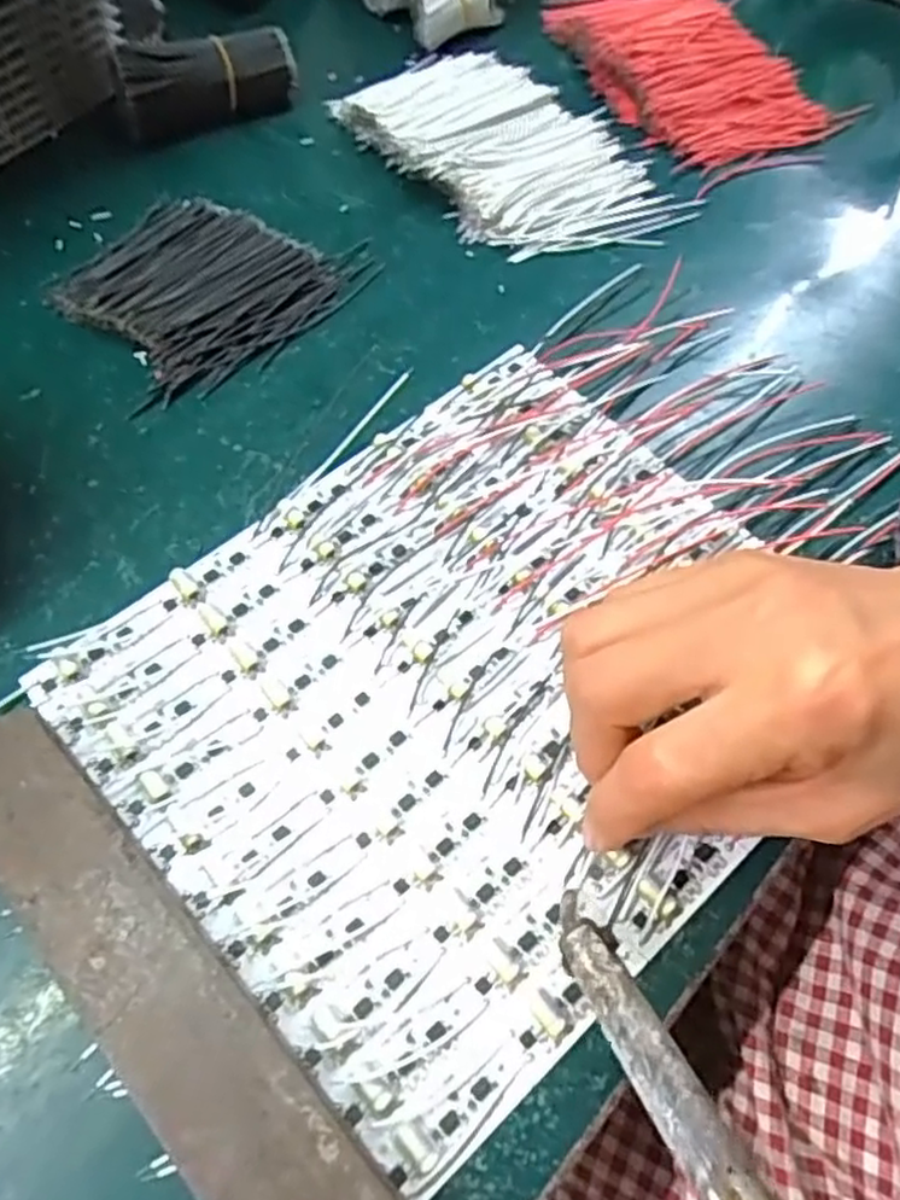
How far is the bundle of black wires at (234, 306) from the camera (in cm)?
36.4
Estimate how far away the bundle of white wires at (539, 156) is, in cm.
40.8
